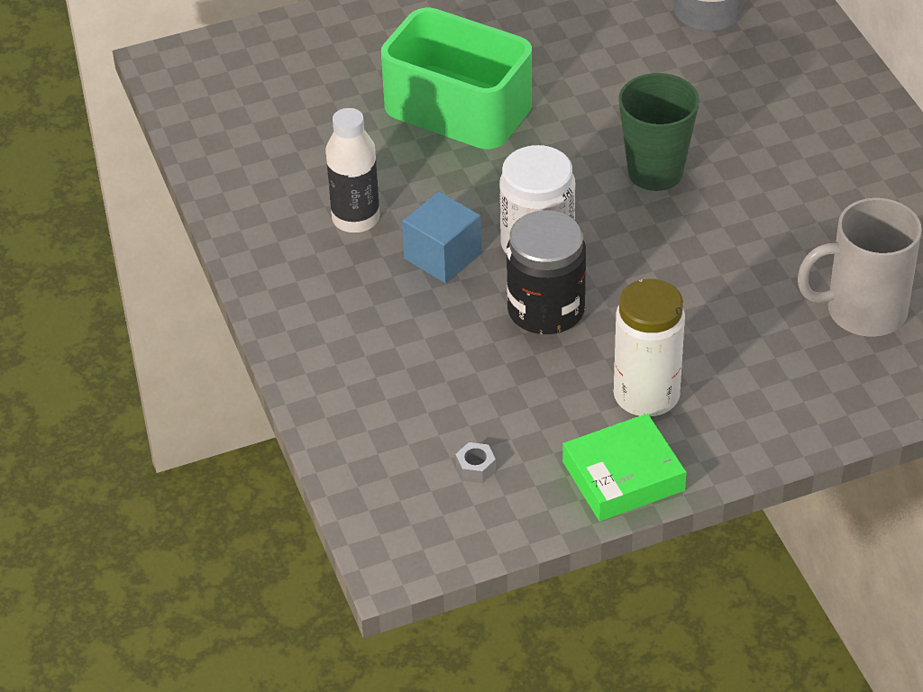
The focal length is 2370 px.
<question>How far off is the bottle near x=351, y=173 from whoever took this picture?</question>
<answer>2.32 m</answer>
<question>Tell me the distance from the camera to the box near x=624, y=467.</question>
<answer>2.13 m</answer>
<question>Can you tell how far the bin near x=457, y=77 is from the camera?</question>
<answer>2.53 m</answer>
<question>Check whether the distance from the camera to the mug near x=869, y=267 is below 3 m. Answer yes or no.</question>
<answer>yes</answer>
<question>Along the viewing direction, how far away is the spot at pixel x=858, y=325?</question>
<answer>2.26 m</answer>
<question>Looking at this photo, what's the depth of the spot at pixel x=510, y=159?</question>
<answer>2.30 m</answer>
